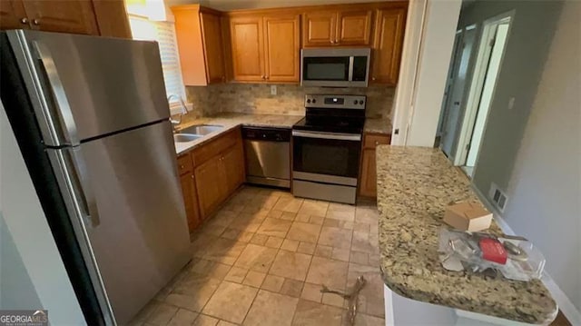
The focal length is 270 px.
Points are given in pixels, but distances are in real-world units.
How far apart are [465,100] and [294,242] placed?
3.34 m

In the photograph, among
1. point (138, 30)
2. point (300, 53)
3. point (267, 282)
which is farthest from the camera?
point (300, 53)

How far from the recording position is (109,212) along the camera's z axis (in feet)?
4.70

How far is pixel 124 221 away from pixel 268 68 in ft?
7.49

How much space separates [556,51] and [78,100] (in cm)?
312

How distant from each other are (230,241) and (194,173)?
0.71m

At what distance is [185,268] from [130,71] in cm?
152

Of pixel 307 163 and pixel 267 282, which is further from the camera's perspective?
pixel 307 163

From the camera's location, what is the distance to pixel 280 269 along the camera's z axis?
7.04 ft

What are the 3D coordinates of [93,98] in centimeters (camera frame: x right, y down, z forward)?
(-96, -32, 130)

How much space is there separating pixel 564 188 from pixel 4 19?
3219mm

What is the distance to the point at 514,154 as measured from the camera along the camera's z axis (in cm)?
243

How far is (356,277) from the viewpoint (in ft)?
6.73

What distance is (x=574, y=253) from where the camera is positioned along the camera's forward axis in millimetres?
1700

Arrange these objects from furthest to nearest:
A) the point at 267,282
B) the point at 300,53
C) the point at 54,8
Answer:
the point at 300,53
the point at 267,282
the point at 54,8

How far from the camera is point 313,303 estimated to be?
183cm

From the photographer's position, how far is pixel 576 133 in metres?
1.74

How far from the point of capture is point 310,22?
112 inches

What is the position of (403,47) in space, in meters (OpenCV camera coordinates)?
(1.11, -1.13, 2.61)

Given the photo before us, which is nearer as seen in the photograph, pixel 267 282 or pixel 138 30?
pixel 267 282

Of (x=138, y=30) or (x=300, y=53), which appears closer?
(x=138, y=30)

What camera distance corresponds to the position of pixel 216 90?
3.65 metres

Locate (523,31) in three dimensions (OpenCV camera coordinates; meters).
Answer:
(2.17, -1.22, 2.47)
